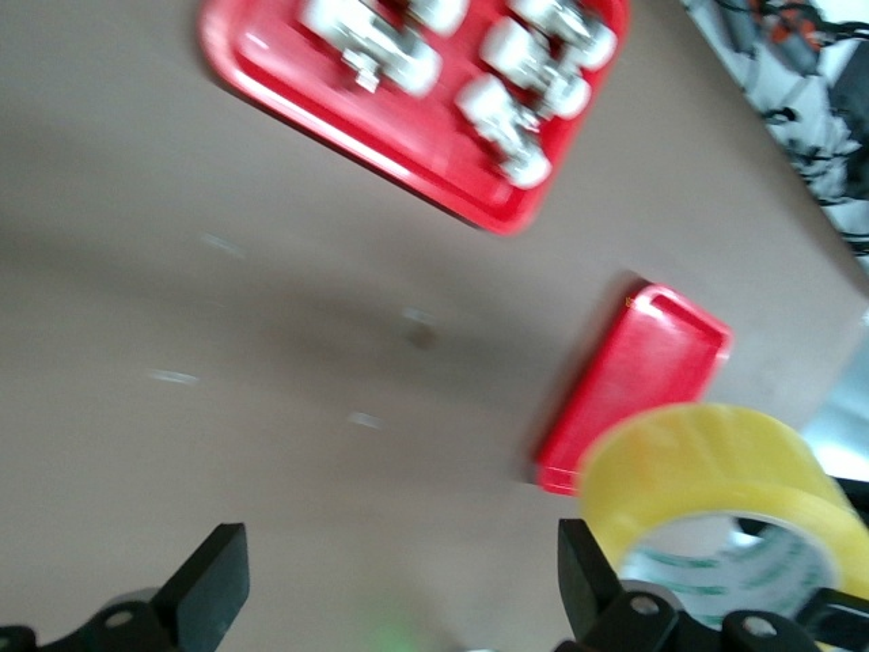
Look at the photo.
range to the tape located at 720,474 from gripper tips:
0.151 metres.
